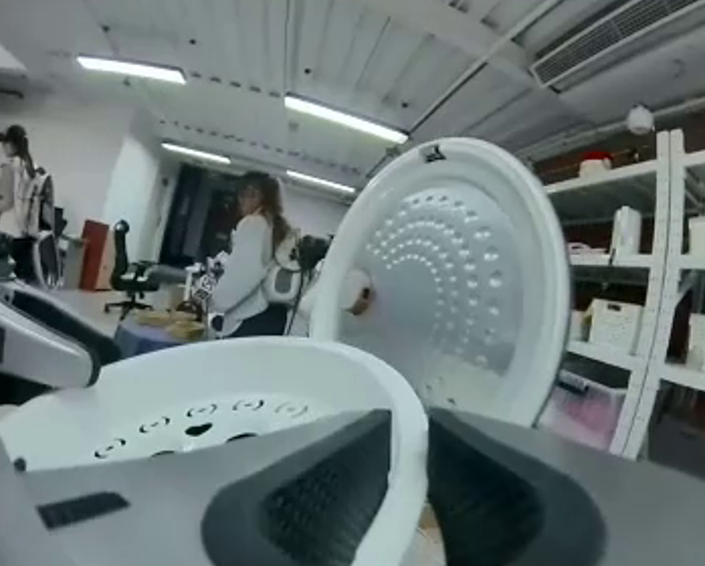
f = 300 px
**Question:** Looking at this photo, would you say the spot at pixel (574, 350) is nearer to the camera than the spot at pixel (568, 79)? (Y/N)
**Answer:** Y

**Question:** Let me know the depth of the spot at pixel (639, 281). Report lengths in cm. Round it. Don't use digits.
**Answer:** one hundred twenty-eight centimetres

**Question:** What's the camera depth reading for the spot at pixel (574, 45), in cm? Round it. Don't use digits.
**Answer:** one hundred twelve centimetres

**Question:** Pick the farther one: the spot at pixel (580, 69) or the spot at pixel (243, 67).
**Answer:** the spot at pixel (243, 67)

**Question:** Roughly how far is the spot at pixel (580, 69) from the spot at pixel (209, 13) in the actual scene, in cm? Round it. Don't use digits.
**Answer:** two hundred seventy-seven centimetres

